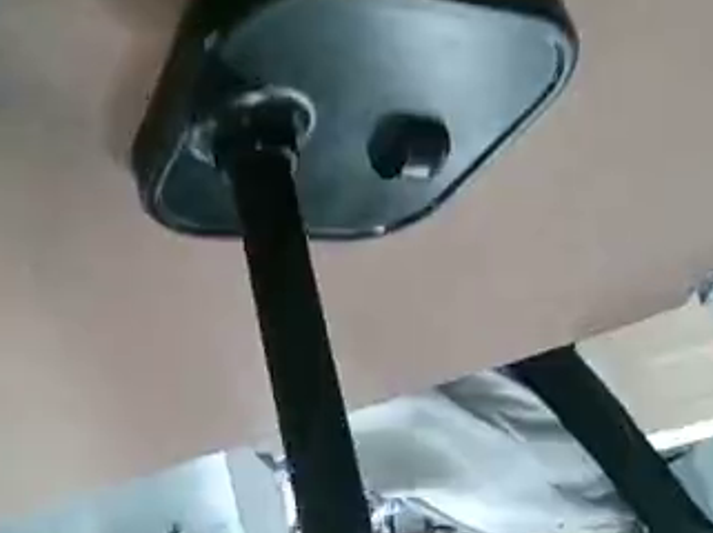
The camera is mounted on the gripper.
Q1. Please determine whether the point at (176, 458) is closer to the camera than the point at (458, 236).
A1. no

Q2. Please determine whether the point at (214, 349) is closer to the camera than the point at (438, 165).
A2. no

Q3. Please determine whether the point at (327, 3) is closer to the camera than the point at (223, 156).
A3. yes

Q4. Quick one: depth of the point at (674, 98), in cm?
A4. roughly 35.5 cm

Q5. From the point at (458, 236), how far is the point at (327, 3), in cm?
A5. roughly 20.6 cm

